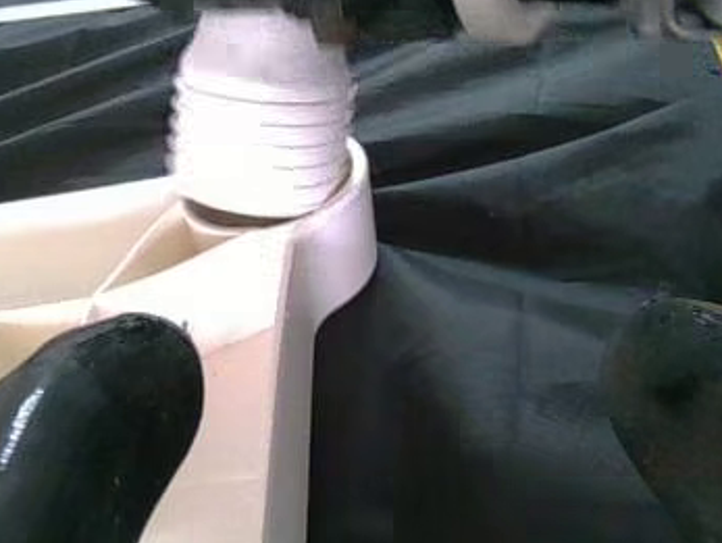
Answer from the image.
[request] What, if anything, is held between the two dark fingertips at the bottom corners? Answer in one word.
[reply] Nothing
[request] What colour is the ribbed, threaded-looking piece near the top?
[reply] The ribbed piece is white, with a slight pinkish tint.
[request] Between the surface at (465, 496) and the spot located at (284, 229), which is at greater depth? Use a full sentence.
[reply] Of the surface at (465, 496) and the spot located at (284, 229), the one with the larger depth is the spot located at (284, 229).
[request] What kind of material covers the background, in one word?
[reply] Fabric
